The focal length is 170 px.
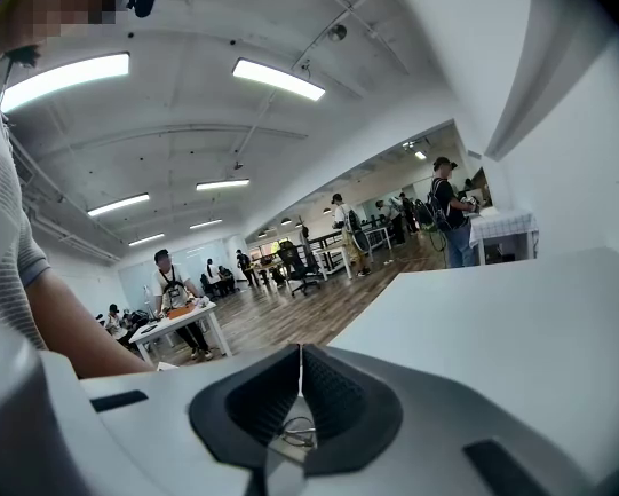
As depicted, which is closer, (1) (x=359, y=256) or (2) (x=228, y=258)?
(1) (x=359, y=256)

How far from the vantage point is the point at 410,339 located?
0.373 m

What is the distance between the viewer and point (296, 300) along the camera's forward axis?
3262mm

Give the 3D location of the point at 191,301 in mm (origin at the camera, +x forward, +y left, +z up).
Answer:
(1616, 1304, -583)

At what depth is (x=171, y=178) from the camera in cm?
323.7

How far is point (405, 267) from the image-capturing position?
10.196 feet

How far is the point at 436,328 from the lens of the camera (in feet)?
1.218

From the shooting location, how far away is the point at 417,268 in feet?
9.339

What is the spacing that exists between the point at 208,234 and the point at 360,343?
5524 millimetres

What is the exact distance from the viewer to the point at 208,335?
8.294 ft

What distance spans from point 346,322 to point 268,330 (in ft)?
3.795

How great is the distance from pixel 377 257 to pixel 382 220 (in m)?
1.293

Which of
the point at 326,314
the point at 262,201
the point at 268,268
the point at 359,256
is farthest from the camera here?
the point at 262,201

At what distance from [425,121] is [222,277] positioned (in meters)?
5.735

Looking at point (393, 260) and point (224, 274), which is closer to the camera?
point (393, 260)

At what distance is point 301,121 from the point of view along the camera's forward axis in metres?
3.188

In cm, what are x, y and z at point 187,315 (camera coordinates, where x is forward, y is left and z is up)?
(138.4, 119.6, -64.8)

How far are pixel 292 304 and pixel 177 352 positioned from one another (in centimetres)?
223.1

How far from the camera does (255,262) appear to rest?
4782 mm

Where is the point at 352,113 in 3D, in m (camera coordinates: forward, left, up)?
(2.778, -0.824, 2.487)

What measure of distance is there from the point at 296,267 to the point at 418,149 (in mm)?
4876

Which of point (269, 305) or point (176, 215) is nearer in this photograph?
point (269, 305)

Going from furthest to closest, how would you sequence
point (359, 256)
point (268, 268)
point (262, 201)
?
1. point (262, 201)
2. point (268, 268)
3. point (359, 256)
